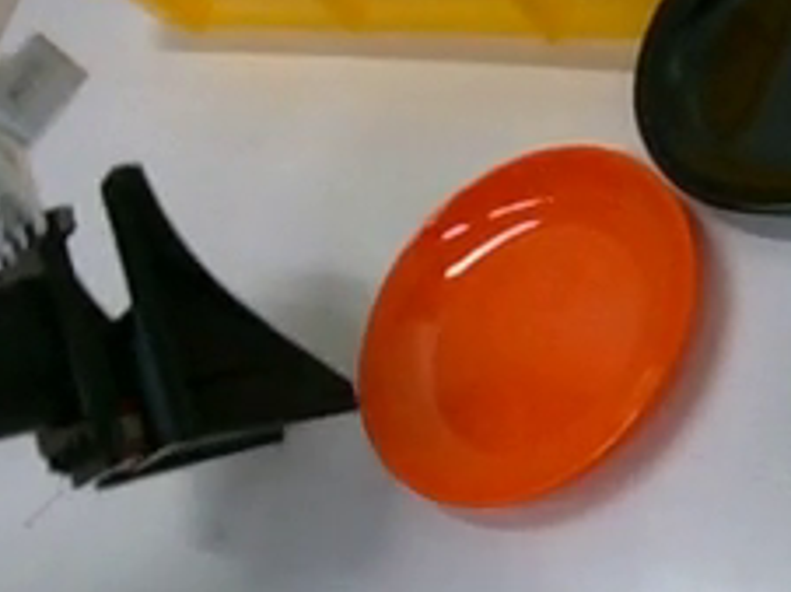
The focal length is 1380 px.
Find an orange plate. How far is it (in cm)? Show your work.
Position in the image: (533, 310)
Opposite edges: (390, 466), (667, 188)
Size in the image = √((667 − 390)² + (466 − 188)²) = 392 px
Actual size ≈ 15.0 cm
Depth = focal length × actual size ÷ size in the image = 1380 × 15.0 ÷ 392 = 52.8 cm
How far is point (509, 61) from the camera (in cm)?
59.9
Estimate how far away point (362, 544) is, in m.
0.547
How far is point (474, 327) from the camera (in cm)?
55.2
